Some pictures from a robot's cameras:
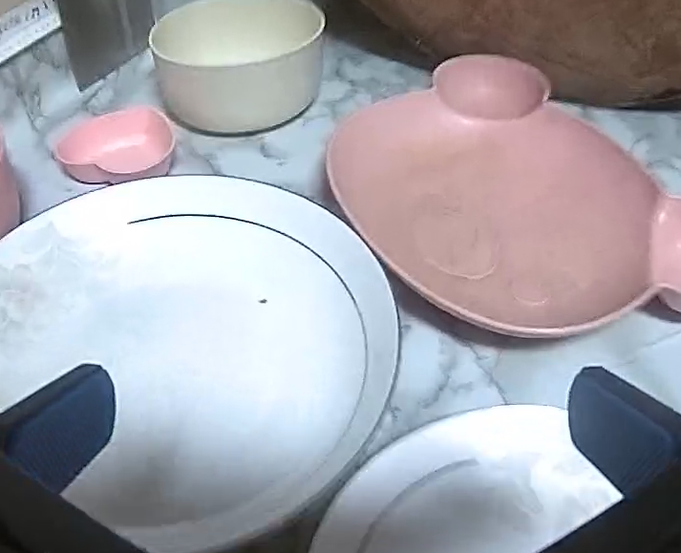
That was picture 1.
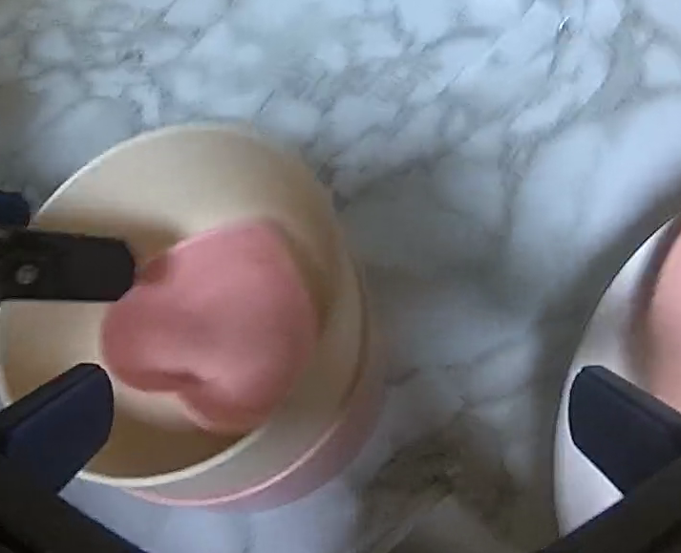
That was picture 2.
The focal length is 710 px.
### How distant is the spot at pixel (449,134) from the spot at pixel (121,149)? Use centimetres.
15 cm.

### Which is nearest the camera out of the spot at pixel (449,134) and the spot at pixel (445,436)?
The spot at pixel (445,436).

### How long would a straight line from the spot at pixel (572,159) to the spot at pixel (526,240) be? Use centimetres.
4 cm.

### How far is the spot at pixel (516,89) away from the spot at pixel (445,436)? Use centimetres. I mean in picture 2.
16 cm.

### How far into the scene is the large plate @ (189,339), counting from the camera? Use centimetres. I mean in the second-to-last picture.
32 cm.

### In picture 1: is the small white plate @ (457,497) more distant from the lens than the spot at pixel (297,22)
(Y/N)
N.

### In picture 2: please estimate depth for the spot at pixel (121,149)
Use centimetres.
22 cm.

